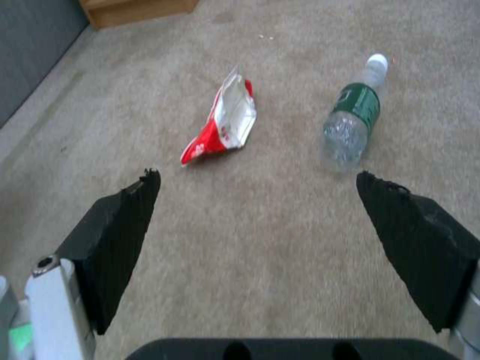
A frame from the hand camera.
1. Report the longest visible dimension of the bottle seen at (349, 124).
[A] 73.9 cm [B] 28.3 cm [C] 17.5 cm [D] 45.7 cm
[C]
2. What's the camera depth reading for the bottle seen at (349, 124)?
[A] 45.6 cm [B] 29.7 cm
[B]
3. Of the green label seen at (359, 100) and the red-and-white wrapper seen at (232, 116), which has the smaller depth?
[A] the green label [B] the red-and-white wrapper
[A]
